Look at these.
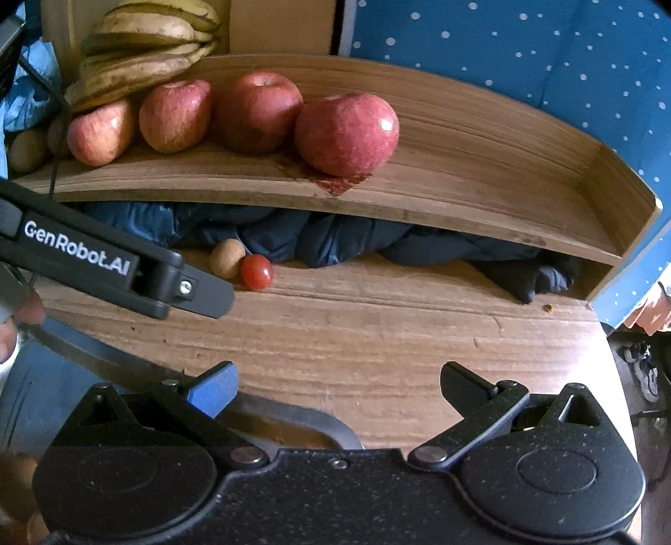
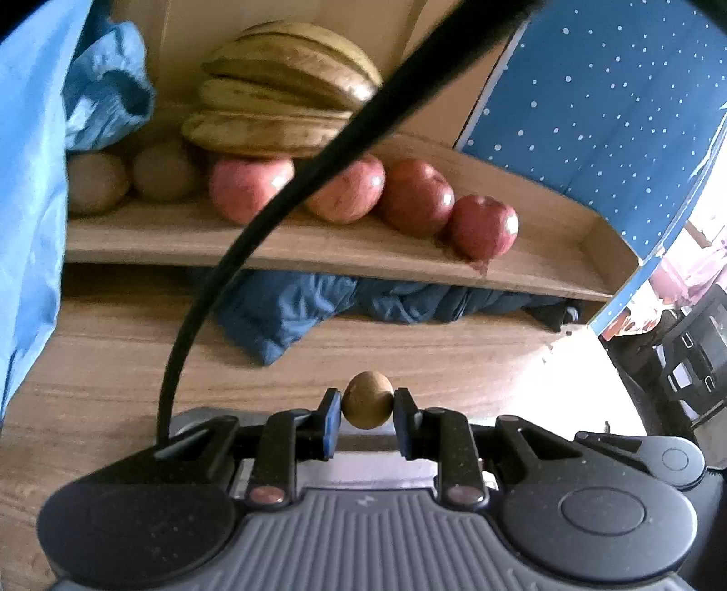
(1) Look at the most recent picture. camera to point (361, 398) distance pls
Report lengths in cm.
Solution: About 15cm.
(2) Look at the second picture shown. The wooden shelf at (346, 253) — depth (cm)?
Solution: About 26cm.
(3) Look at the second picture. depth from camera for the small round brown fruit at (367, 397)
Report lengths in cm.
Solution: About 15cm.
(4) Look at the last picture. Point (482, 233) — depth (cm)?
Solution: About 28cm.
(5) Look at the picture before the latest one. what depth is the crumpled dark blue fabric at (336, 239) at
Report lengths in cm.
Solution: About 23cm.
